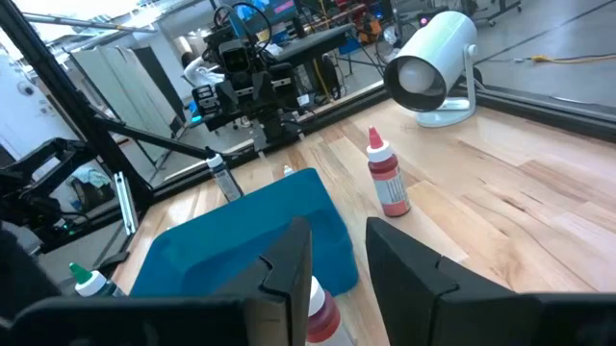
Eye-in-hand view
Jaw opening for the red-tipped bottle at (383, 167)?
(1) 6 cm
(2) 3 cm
(2) 3 cm
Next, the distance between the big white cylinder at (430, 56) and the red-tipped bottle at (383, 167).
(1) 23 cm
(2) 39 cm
(1) 23 cm
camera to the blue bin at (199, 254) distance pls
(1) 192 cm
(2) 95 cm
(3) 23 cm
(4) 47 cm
(4) 47 cm
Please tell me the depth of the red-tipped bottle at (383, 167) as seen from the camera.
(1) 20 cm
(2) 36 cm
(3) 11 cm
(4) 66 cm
(2) 36 cm
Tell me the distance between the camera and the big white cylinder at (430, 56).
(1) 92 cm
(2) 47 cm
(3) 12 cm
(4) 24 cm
(2) 47 cm
